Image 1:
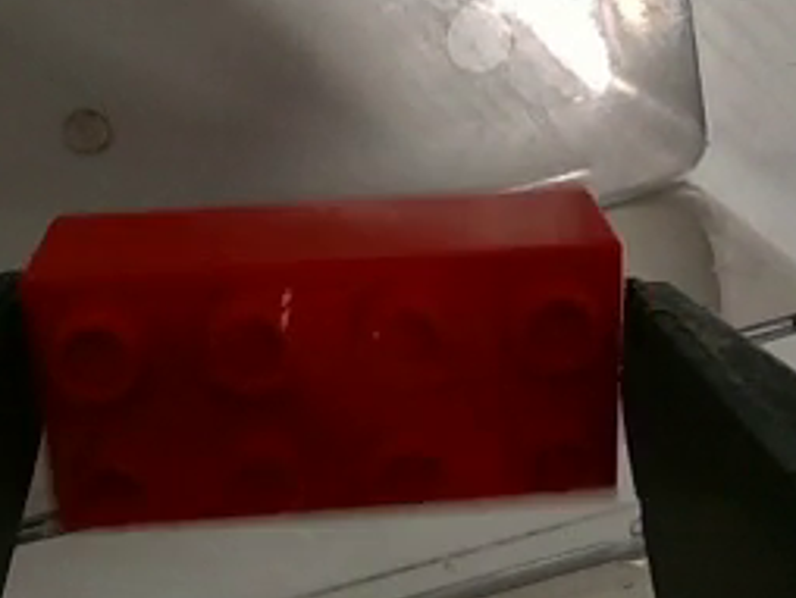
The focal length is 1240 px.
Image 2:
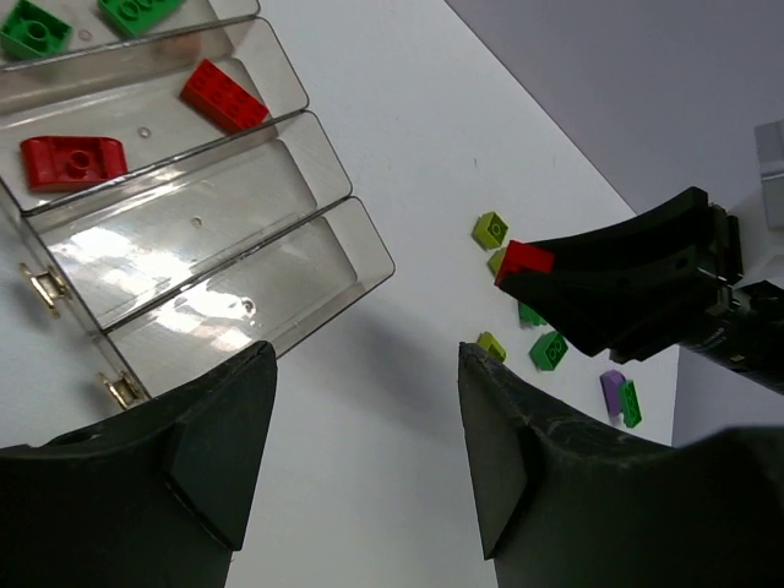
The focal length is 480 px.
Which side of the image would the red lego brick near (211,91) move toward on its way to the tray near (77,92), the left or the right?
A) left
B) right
A)
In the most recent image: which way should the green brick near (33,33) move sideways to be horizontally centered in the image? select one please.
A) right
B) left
A)
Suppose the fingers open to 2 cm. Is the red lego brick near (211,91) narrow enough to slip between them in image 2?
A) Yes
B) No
B)
